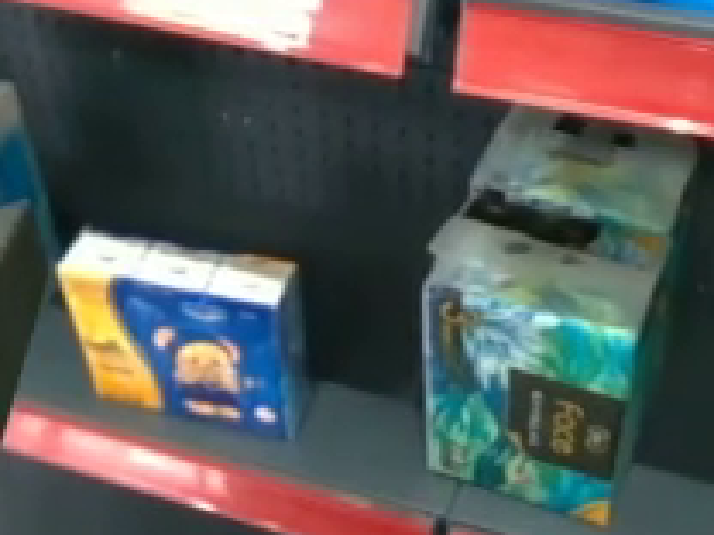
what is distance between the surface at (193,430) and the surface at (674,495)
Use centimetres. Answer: 34.2
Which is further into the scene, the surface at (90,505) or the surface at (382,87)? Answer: surface at (90,505)
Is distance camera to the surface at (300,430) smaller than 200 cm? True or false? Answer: True
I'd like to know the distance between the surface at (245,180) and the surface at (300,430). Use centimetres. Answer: 26.2
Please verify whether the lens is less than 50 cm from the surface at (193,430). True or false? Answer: False
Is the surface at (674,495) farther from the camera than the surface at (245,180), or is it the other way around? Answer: surface at (245,180)
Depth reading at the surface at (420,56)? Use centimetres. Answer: 51.0
